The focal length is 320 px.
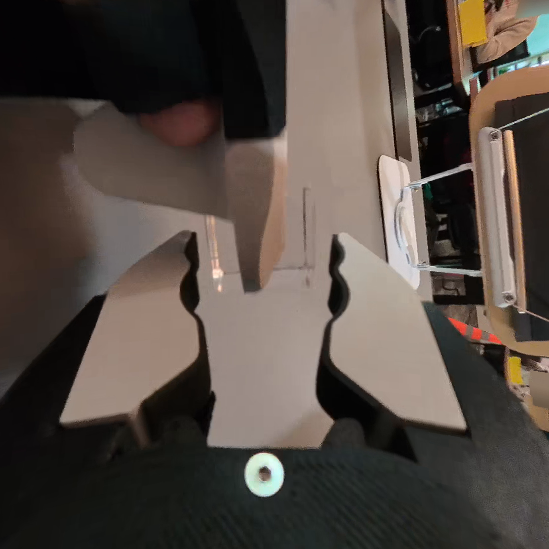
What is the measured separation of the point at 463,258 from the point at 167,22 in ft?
6.48

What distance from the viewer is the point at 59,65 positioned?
0.226ft

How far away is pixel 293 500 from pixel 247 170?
0.07 meters

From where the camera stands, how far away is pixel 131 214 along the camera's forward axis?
161 mm

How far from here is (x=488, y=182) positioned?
0.38 m

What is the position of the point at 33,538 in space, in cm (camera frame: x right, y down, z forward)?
(-3.3, 3.5, 4.5)

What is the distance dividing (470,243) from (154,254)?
6.319ft

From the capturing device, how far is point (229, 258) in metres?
0.12

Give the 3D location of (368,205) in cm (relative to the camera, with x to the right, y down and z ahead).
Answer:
(12.5, -9.6, 42.7)

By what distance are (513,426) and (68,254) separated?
15.9 cm

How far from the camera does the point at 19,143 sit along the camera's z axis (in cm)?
12.3

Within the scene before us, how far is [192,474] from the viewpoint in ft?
0.17

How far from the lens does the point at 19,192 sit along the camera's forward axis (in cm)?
12.4

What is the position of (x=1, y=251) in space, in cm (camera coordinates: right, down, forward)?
(-10.5, -1.0, 12.0)

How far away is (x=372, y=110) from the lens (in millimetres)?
460

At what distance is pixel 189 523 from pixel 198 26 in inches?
3.58

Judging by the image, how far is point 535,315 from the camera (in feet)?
1.24
